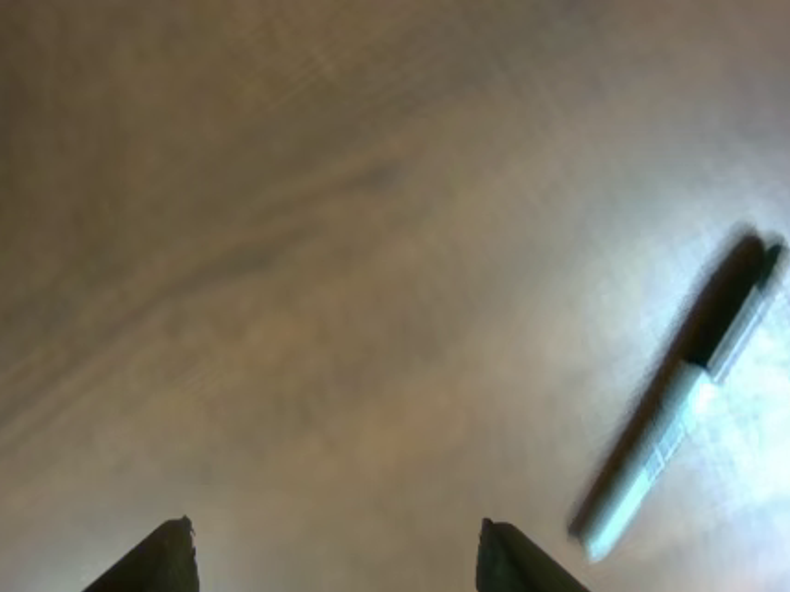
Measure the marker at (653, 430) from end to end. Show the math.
True size ≈ 13.7 cm
Opposite edges: (583, 547), (770, 239)
Apparent size = sqrt((770 - 583)^2 + (547 - 239)^2) = 360 px
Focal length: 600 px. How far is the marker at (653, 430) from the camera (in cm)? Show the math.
Depth = focal length * true size / apparent size = 600 * 13.7 / 360 = 22.8 cm
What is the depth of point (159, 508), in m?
0.249
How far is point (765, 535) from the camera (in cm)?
24.3
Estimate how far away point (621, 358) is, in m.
0.222
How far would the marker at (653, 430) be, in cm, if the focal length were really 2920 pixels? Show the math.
Depth = focal length * true size / apparent size = 2920 * 13.7 / 360 = 111.1 cm
